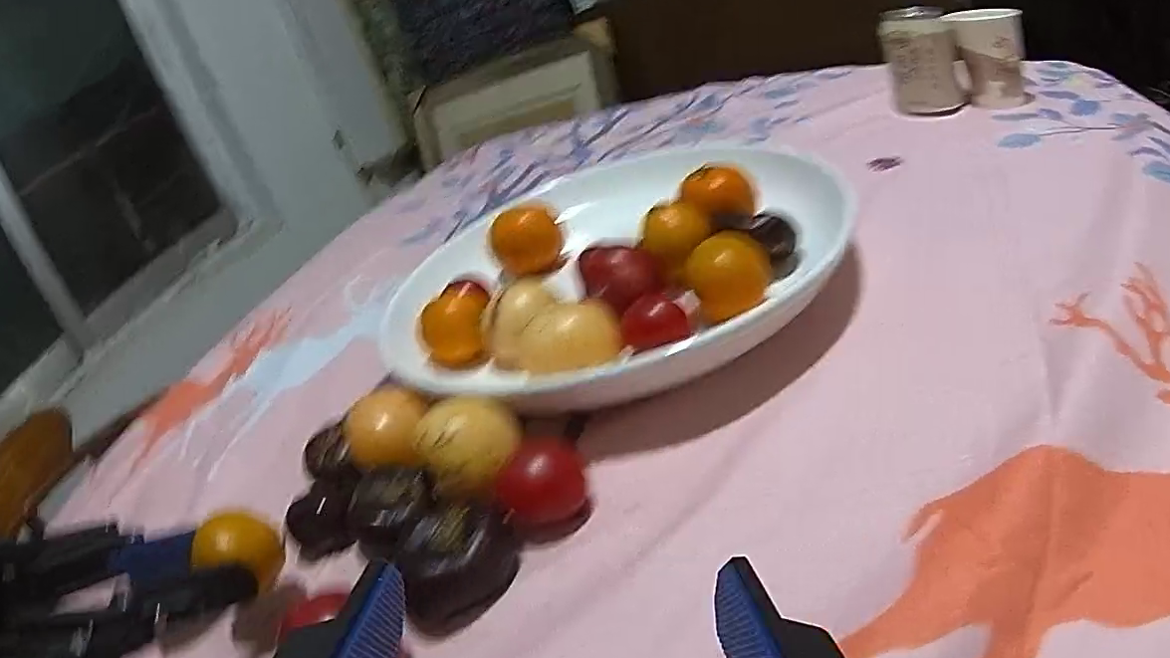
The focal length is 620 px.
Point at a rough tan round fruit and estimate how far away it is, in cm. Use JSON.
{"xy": [466, 438], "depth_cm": 21.6}
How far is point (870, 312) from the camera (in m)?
0.24
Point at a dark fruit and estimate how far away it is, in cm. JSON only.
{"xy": [654, 322], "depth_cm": 23.9}
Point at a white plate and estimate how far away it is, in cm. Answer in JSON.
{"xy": [598, 204], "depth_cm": 40.5}
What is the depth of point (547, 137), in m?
0.72
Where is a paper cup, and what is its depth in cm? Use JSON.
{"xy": [986, 34], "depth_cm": 33.8}
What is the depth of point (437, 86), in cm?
159.6
